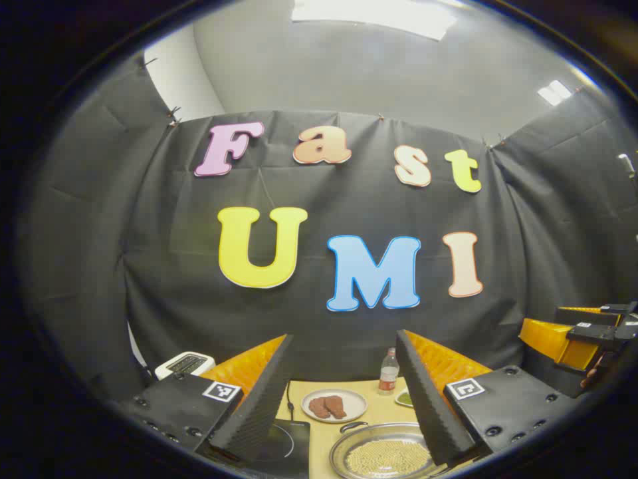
dist the surface at <470, 130> to the surface at <363, 161> - 2094 millimetres
depth to the surface at <470, 130> - 1714 millimetres
foreground pick, the surface at <291, 90> vs the surface at <363, 161> - the surface at <363, 161>
range to the surface at <470, 275> - 761 millimetres
the surface at <203, 382> or the surface at <387, 394> nearer camera - the surface at <203, 382>
the surface at <458, 221> depth from viewpoint - 821 millimetres
